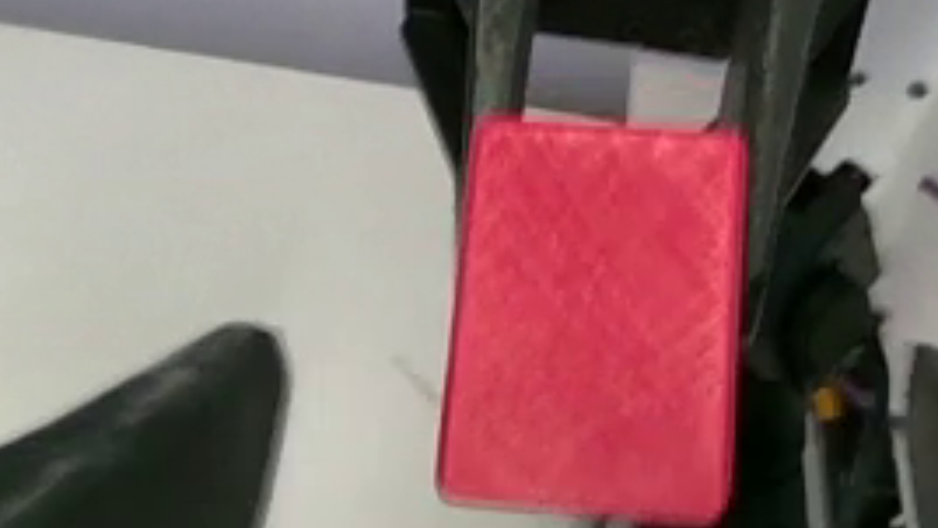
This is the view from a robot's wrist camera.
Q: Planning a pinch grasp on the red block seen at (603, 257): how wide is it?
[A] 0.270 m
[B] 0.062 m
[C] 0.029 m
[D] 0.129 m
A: [C]
